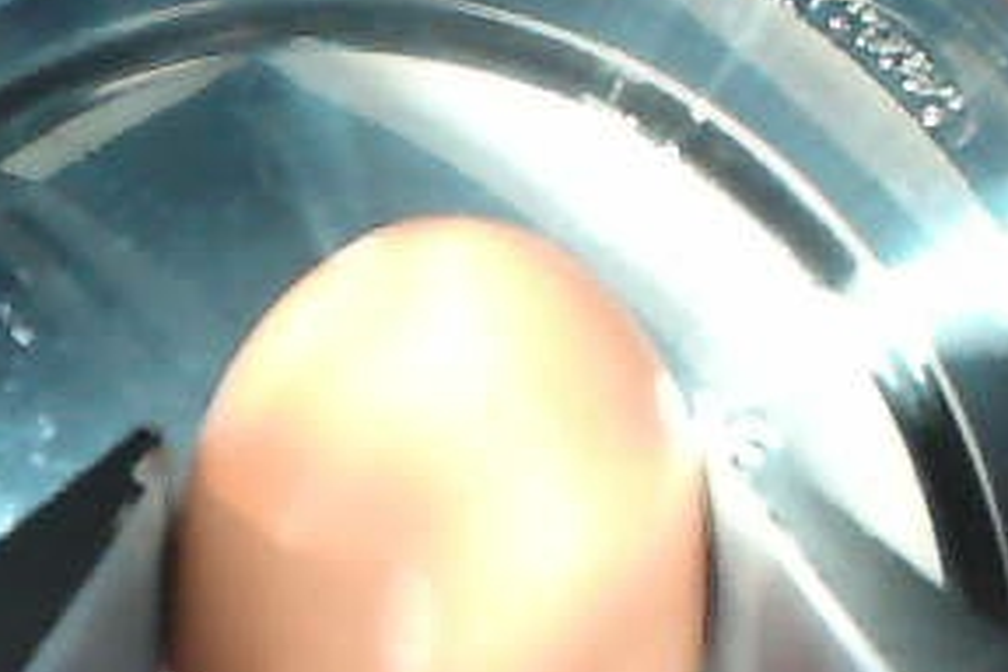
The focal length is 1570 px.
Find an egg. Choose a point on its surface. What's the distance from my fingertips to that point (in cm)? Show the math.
Where the fingertips would meet: pixel (457, 467), depth ≈ 13.4 cm
Egg: pixel (442, 533), depth ≈ 11.3 cm
Ahead = object depth - fingertip depth = 11.3 - 13.4 = -2.1 cm
Right of the fingertips ≈ -0.1 cm
Down from the fingertips ≈ 0.1 cm
Distance = √(ahead² + right² + down²) = √((-2.1)² + (-0.1)² + 0.1²) = 2.1 cm
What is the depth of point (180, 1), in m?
0.16
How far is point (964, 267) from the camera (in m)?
0.15
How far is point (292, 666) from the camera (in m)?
0.12
